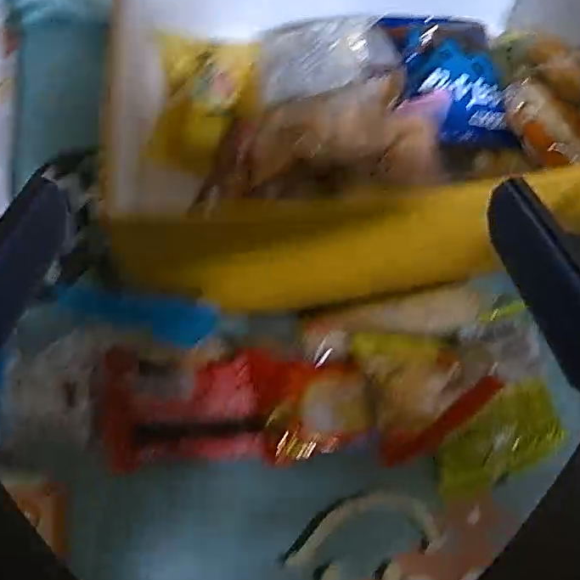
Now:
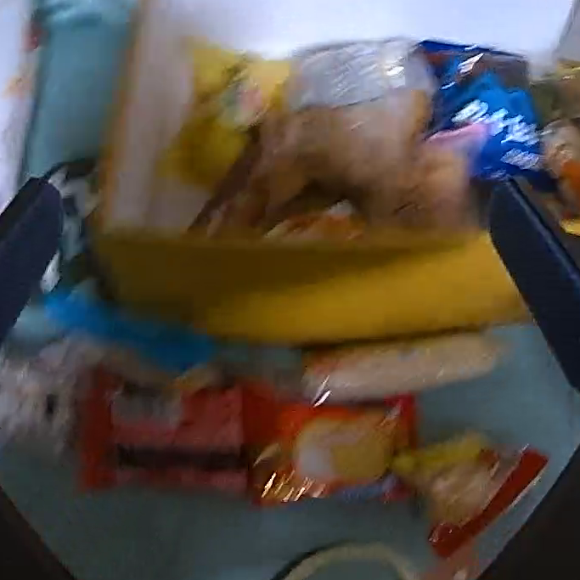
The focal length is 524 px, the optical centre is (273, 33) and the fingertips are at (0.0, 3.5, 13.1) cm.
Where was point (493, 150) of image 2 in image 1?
[459, 114]
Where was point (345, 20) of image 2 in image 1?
[305, 0]
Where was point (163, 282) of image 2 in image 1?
[165, 261]
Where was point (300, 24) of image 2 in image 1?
[263, 7]
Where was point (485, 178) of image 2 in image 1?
[454, 142]
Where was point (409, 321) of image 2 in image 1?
[396, 279]
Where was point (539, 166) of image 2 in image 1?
[504, 126]
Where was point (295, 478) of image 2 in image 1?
[305, 435]
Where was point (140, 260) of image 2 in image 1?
[145, 244]
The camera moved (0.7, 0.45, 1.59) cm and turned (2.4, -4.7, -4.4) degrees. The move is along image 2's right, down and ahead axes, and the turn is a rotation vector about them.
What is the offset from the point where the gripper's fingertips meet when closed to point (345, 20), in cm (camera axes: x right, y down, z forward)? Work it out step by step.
In image 1: (305, 0)
Lens distortion: small
Corrected for the turn = (305, 0) rotated by (-2.4, 4.7, 4.4) degrees = (350, 26)
Disparity in y = 26 - 20 = 6 px, too small to triangulate
Estimated depth ≈ 38.1 cm
Right of the camera = (x - centre x) · depth / focal length = (345 - 273) · 38.1 / 524 = 5.2 cm
Down from the camera = (y - centre y) · depth / focal length = (20 - 33) · 38.1 / 524 = -0.9 cm
From the fingertips = (right, down, depth) - fingertips = (5.2, -0.9, 38.1) - (0.0, 3.5, 13.1) = (5.2, -4.4, 25.0) cm
If I closed now, would that point be between the fingertips? no
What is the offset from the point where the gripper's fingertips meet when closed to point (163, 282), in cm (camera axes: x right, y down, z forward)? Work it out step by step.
In image 1: (165, 261)
Lens distortion: significant, but it mostly cancels in the depth
Corrected for the turn = (165, 261) rotated by (-2.4, 4.7, 4.4) degrees = (190, 277)
Disparity in x = 190 - 163 = 27 px
Pixels from centre = 190 - 273 = -83 px
Depth = (focal length · move right - pixels from centre · move ahead) / disparity = (524 · 0.7 - (-83) · 1.59) / 27 = (366.8 - (-131.97)) / 27 = 498.77 / 27 = 18.5 cm
Right of the camera ≈ -4.3 cm
Down from the camera ≈ 9.7 cm
From the fingertips = (right, down, depth) - fingertips = (-4.3, 9.7, 18.5) - (0.0, 3.5, 13.1) = (-4.3, 6.2, 5.4) cm
If I closed now, would that point be between the fingertips? no
